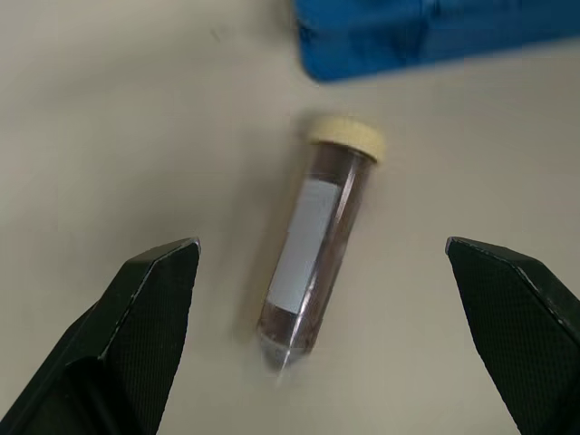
**Question:** The spot at [252, 35] or the spot at [304, 311], farther from camera?
**Answer:** the spot at [252, 35]

**Question:** The spot at [230, 230] or the spot at [163, 342], farther from camera?
**Answer:** the spot at [230, 230]

**Question:** Need depth of the spot at [253, 379] from the camera. [mm]
**Answer:** approximately 167 mm

**Question:** The spot at [265, 156] is how far from the camera, in mm?
**Answer:** approximately 181 mm

**Question:** How far into the scene is the spot at [257, 267], counting from the camera, in mm?
**Answer:** approximately 177 mm

**Question:** Checking: how far is the spot at [230, 230] from the spot at [163, 342], in mm?
**Answer:** approximately 108 mm

